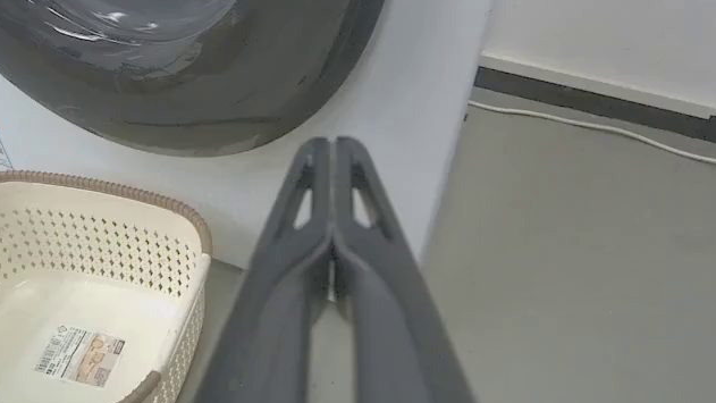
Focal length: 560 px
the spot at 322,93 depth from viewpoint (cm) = 38.5
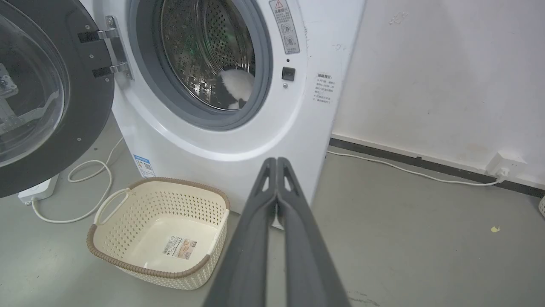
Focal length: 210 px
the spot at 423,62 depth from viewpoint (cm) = 69.7
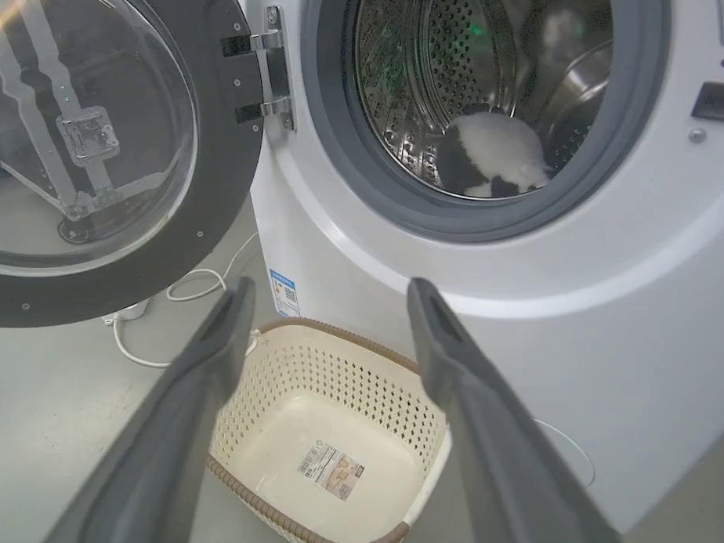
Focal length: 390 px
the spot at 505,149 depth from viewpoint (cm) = 56.8
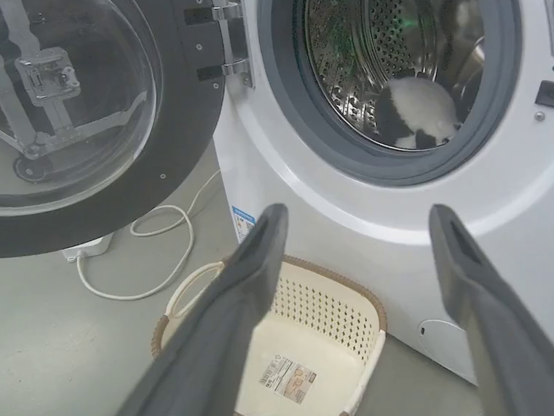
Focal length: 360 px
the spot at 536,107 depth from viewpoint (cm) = 28.3
